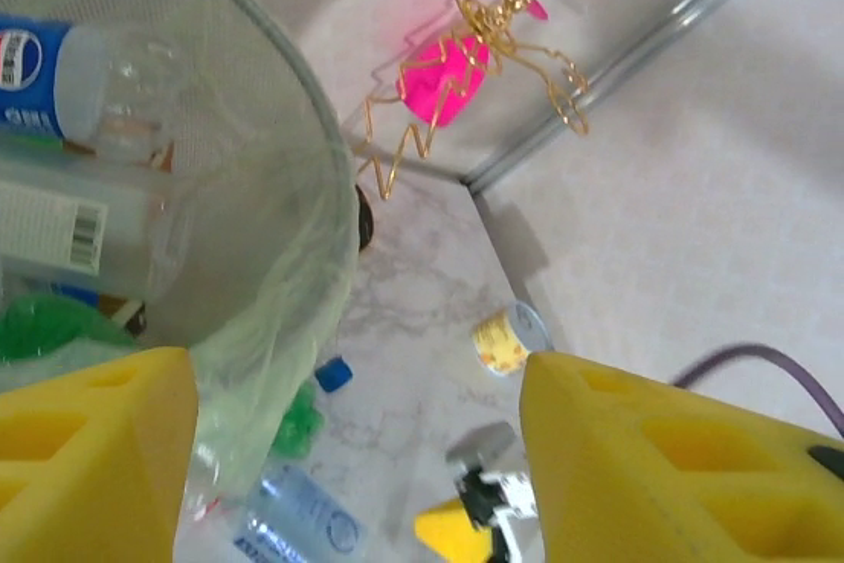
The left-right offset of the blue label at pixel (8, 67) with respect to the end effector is 155 millimetres to the left.
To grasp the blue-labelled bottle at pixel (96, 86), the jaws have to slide left.
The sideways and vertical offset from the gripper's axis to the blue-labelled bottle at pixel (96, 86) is 126 millimetres to the left and 21 millimetres down.
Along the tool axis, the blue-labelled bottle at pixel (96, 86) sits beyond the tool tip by 199 millimetres.
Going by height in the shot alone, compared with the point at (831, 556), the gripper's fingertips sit higher.
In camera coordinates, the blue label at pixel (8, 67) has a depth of 258 millimetres.
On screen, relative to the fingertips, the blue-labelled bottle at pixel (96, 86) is higher.
